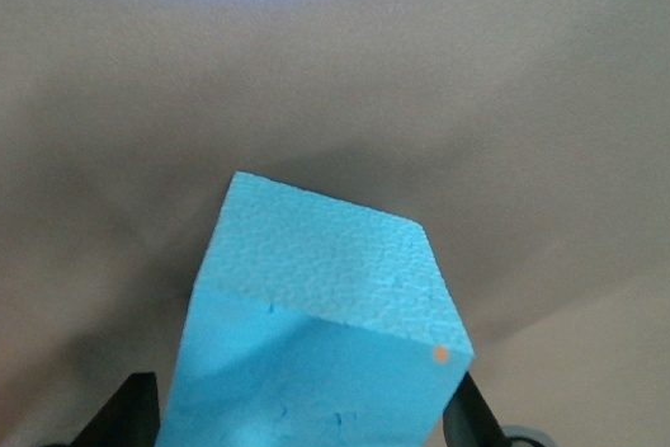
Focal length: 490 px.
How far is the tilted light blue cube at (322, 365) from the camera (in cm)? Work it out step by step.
Actual size ≈ 5.6 cm
Edges: (184, 331), (451, 398)
Apparent size = √((451 - 184)² + (398 - 331)²) = 275 px
Depth = focal length × actual size / apparent size = 490 × 5.6 / 275 = 10.0 cm
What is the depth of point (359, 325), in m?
0.095
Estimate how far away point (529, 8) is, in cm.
12.7
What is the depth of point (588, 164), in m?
0.146
